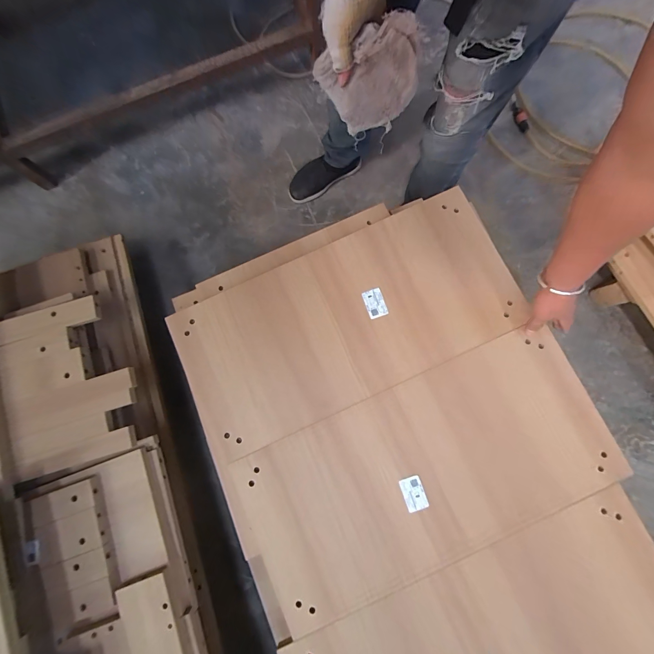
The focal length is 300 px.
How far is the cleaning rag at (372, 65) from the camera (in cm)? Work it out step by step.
Edge pixels: (314, 80), (418, 21)
True span ≈ 19.1 cm
Span in the image = √((418 - 314)² + (80 - 21)²) = 120 px
Distance = focal length · true span / span in the image = 300 · 19.1 / 120 = 47.8 cm
